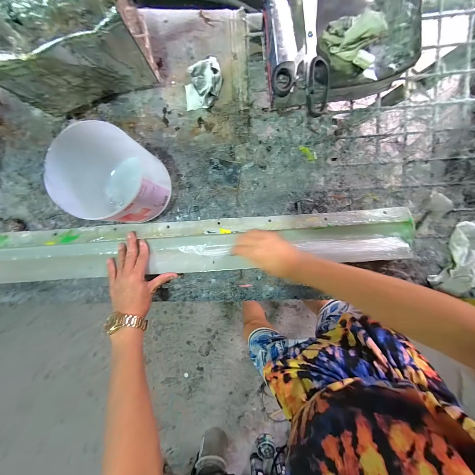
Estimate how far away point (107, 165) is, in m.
0.317
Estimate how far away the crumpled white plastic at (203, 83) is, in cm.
42.5
